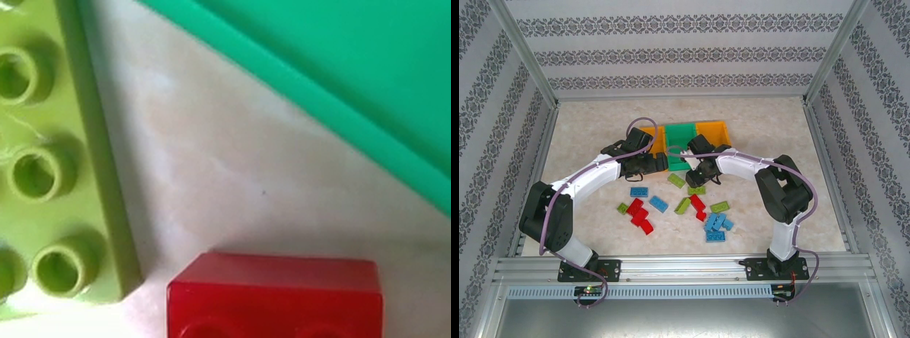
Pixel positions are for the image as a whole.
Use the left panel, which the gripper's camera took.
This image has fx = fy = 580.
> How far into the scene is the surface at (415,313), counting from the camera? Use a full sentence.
The z-distance from the camera to the surface at (415,313) is 9.8 centimeters.
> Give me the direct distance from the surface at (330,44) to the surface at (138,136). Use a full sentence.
The estimated distance from the surface at (138,136) to the surface at (330,44) is 5.2 centimeters.
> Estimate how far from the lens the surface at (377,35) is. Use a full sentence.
The photo places the surface at (377,35) at a depth of 5.7 centimeters.
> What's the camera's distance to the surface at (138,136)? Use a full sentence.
The camera sees the surface at (138,136) at a depth of 10.5 centimeters.
